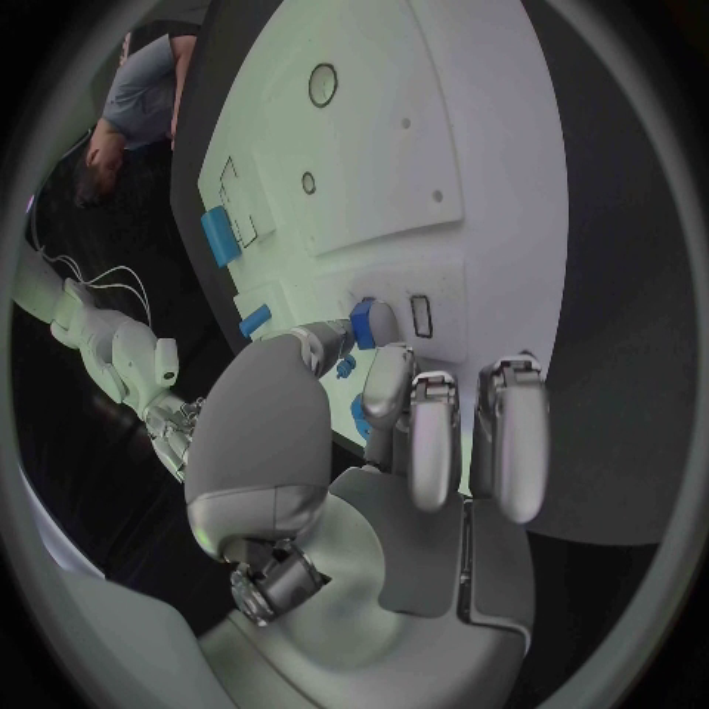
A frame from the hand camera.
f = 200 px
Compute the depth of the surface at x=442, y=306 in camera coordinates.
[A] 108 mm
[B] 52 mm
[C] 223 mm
A

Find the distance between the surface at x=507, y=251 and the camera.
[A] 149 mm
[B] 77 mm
B

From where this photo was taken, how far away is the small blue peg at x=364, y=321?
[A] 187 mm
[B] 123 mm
B

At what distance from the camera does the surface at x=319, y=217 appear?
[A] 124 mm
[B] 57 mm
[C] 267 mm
A

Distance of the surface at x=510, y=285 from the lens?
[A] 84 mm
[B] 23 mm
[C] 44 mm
A

